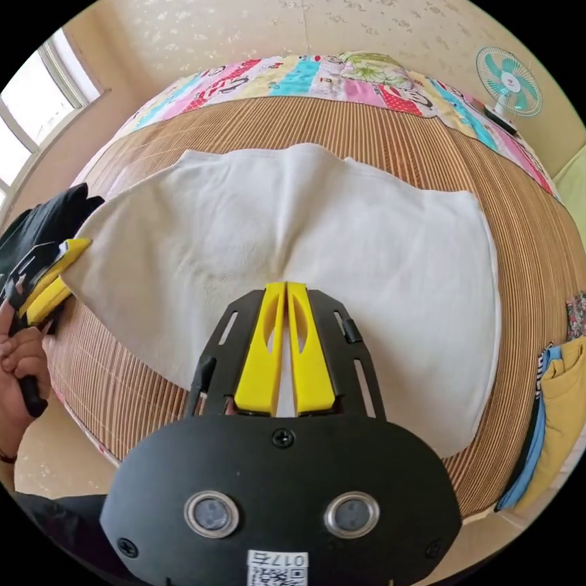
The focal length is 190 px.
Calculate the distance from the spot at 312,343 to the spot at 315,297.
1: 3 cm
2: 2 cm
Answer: 1
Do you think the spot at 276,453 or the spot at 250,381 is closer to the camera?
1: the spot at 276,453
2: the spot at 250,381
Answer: 1
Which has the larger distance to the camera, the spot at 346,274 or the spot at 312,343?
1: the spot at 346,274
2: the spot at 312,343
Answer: 1
